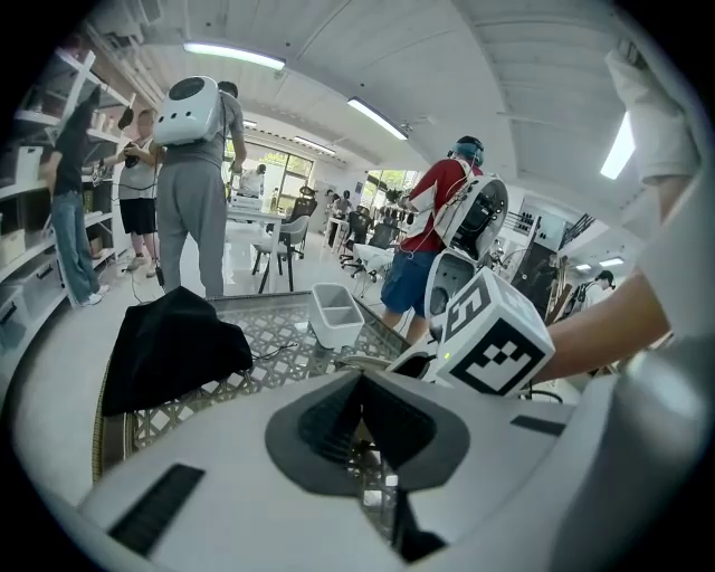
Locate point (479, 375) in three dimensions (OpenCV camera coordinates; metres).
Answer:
(0.082, 0.059, 0.089)

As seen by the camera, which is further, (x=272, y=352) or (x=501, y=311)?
(x=272, y=352)

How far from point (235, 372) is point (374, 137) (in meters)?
4.358

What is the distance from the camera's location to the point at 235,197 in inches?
42.30

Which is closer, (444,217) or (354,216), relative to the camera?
(444,217)

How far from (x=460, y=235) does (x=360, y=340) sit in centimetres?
85.2

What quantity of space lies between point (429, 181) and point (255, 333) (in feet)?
3.472

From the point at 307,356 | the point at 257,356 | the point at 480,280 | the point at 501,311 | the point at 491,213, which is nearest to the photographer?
the point at 501,311

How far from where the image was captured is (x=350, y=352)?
14.11 inches

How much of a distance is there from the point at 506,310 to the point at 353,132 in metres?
4.454

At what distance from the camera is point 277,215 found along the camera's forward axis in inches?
47.37

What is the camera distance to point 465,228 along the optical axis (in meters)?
0.815

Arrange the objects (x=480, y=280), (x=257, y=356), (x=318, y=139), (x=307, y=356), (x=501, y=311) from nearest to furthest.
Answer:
(x=501, y=311), (x=480, y=280), (x=257, y=356), (x=307, y=356), (x=318, y=139)

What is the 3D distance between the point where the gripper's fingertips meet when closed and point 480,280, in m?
0.110

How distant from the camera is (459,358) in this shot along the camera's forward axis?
0.093 metres

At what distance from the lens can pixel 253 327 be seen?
0.325m

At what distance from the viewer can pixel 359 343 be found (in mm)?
394

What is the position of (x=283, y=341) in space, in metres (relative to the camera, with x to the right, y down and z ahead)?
(-0.153, 0.113, 0.325)

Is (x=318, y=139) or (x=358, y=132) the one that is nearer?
(x=358, y=132)

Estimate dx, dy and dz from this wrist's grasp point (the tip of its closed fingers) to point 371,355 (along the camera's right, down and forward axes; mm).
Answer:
(26, 105, 259)

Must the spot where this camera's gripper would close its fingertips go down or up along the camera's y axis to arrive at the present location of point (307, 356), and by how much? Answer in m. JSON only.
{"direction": "down", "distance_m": 0.085}

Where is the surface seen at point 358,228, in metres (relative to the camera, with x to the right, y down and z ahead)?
(0.030, -1.110, 3.072)

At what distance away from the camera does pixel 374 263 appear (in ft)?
4.881

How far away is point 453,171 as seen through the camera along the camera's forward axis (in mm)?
741

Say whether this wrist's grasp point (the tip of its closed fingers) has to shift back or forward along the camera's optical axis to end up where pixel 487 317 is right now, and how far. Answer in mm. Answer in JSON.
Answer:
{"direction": "back", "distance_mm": 27}

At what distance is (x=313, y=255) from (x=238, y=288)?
76.38 inches

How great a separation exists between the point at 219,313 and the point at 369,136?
429.5 cm
